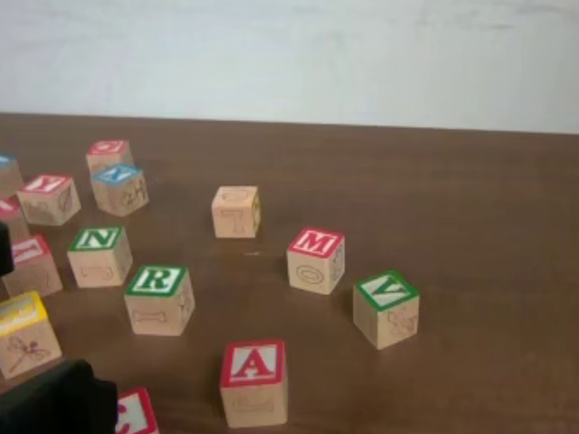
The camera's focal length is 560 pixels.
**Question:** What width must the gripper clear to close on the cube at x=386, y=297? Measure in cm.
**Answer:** About 3.8 cm across.

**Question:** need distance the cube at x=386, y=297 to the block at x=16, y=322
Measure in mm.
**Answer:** Just about 207 mm.

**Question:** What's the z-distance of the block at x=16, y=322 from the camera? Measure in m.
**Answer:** Roughly 0.307 m.

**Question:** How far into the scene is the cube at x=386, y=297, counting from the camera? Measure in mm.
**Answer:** Approximately 329 mm.

